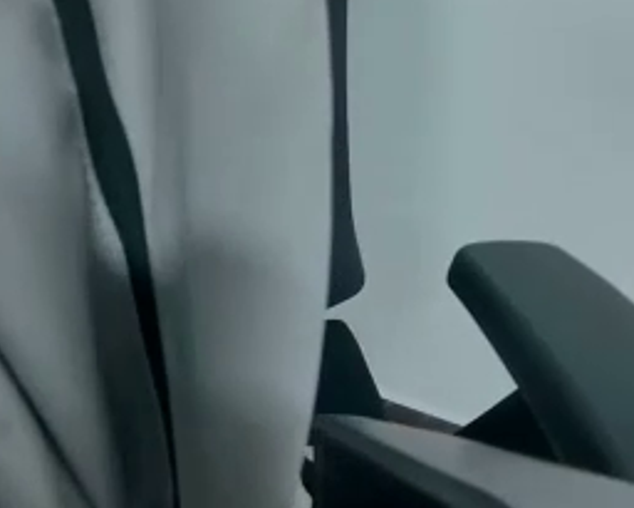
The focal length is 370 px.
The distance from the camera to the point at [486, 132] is 0.365 meters.
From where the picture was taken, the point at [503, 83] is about 0.349 meters away.
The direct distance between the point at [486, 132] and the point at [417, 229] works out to 0.115 meters.
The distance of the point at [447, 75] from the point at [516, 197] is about 0.135 meters.
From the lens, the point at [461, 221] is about 0.396 meters away.
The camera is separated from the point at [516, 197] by 0.382 meters.
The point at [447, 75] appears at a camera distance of 0.349 meters.
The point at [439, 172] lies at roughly 0.381 meters from the camera.
